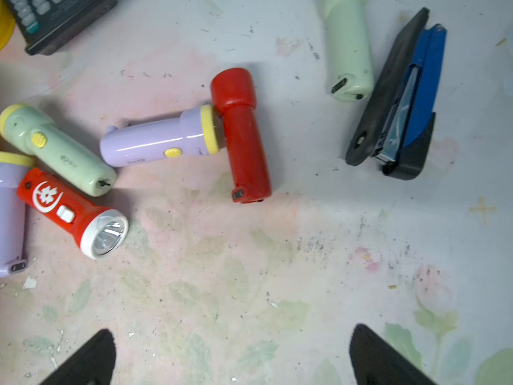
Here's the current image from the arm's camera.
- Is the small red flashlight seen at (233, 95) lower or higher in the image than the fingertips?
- Higher
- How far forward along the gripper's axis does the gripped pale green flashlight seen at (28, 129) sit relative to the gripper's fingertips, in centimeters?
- 18.8 centimeters
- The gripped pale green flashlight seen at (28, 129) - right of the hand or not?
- No
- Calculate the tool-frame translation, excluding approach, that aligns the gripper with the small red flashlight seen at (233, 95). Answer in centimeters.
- 0.6 centimeters to the right, 6.7 centimeters up
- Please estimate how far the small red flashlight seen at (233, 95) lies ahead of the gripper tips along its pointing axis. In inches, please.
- 7.6 inches
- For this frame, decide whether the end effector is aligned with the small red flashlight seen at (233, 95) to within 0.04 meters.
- No
